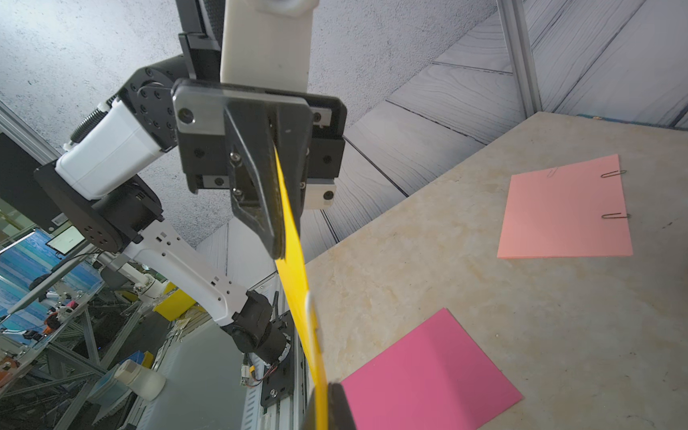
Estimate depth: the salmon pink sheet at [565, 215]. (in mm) That's 428 millimeters.
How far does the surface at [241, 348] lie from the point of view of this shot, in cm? Roughly 47 centimeters.
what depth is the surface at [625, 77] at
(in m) The surface at [625, 77] sits about 0.50 meters away.
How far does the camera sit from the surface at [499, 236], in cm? That's 46 centimeters.
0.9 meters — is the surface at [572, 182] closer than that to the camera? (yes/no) Yes
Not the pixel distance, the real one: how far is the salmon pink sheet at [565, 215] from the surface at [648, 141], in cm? Roughly 17 centimeters.
